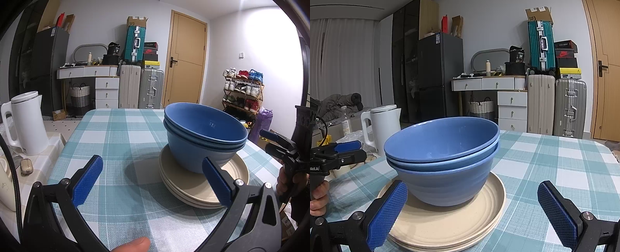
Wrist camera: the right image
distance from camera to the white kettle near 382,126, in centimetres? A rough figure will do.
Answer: 69 centimetres.
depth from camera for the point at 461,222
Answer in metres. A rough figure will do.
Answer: 0.20 metres.
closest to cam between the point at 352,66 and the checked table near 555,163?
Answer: The checked table near 555,163.
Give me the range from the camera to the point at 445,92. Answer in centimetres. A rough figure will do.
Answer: 236 centimetres.
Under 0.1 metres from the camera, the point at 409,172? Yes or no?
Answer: No.
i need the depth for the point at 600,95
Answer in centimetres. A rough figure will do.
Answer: 164 centimetres.
